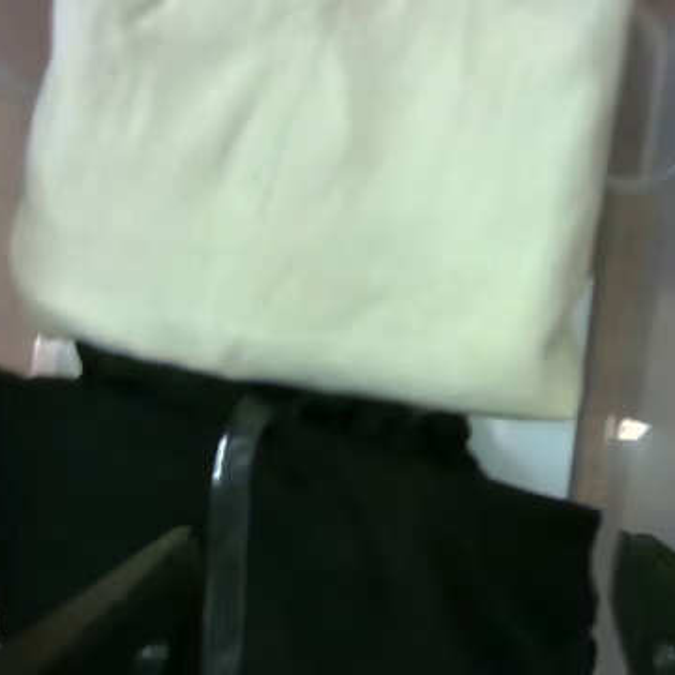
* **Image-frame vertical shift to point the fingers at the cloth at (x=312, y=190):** Up
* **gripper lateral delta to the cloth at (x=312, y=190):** Left by 3.5 cm
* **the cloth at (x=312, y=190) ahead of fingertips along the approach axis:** 11.7 cm
